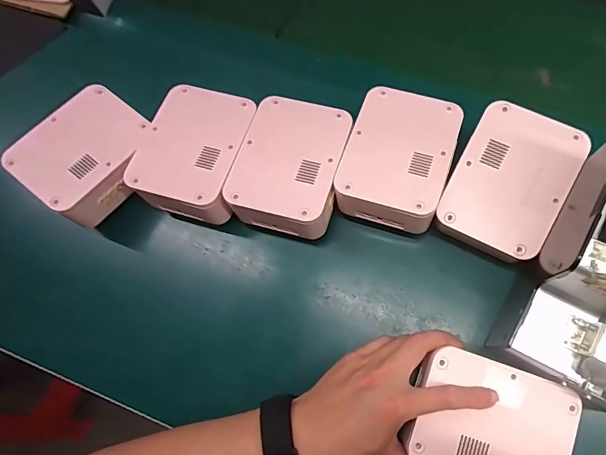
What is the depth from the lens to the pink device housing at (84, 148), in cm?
41.8
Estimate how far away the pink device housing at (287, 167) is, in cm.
41.0
